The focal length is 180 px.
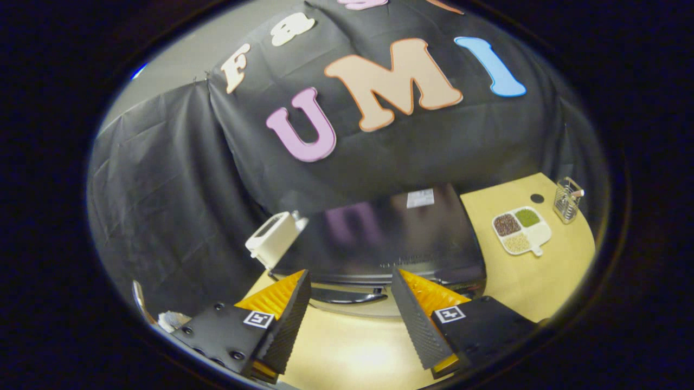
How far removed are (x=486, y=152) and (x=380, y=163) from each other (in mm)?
383

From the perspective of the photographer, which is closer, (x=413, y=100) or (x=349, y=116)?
(x=413, y=100)

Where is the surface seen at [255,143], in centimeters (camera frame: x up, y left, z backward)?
(31.5, 45.2, -70.7)

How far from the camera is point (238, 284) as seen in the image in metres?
0.659

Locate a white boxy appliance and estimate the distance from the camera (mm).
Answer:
(271, 235), 538 mm

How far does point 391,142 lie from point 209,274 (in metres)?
1.002

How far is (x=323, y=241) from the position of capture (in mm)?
297

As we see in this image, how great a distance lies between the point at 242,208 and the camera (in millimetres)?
769

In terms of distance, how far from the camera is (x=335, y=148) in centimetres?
62.3

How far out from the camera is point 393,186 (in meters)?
0.644

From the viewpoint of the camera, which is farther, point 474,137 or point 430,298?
point 474,137

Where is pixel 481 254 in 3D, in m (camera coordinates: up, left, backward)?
(-0.066, -0.142, -0.148)

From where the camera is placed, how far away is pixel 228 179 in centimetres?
71.9

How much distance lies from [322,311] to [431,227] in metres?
0.338

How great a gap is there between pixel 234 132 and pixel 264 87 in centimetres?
31.4

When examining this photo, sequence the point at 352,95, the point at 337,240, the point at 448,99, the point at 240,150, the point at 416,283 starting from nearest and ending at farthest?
the point at 416,283, the point at 337,240, the point at 448,99, the point at 352,95, the point at 240,150

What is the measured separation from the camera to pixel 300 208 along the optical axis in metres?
0.844

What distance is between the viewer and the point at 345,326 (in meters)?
0.285

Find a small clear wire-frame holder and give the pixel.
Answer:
(567, 201)
